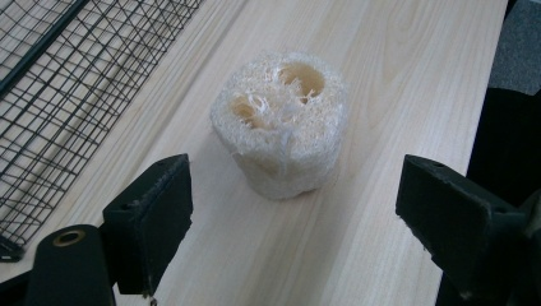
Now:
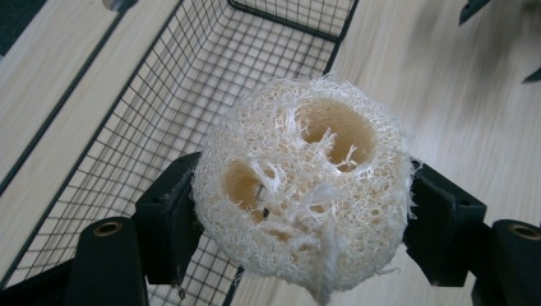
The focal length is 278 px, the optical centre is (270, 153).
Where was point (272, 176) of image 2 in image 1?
moved
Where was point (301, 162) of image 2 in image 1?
moved
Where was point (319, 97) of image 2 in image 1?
moved
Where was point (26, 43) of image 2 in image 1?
out of view
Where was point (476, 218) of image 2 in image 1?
on the gripper
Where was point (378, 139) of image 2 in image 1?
moved
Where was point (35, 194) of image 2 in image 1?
out of view
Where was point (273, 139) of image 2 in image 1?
moved
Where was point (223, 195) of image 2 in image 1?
moved
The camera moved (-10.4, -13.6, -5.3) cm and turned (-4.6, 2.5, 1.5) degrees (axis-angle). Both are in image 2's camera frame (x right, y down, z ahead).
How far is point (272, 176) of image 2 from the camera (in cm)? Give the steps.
Match in image 1: it moved, so can't triangulate
Depth: about 7.2 cm
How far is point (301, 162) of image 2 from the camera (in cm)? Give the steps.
Match in image 1: it moved, so can't triangulate
Depth: about 7.1 cm
